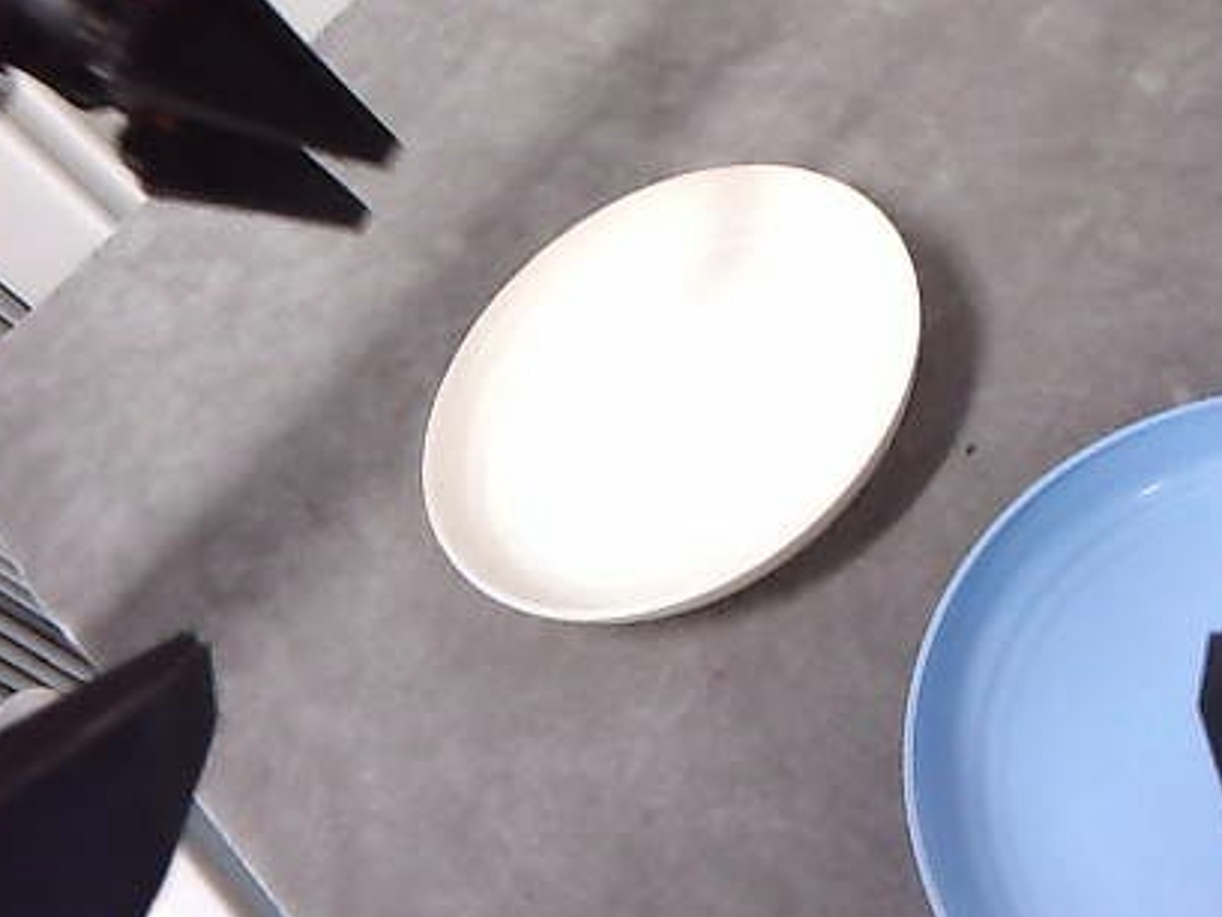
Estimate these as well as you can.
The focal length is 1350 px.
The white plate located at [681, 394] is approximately 20 cm in width.
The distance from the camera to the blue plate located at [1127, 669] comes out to 37 cm.
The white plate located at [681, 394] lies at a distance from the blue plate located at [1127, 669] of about 20 cm.
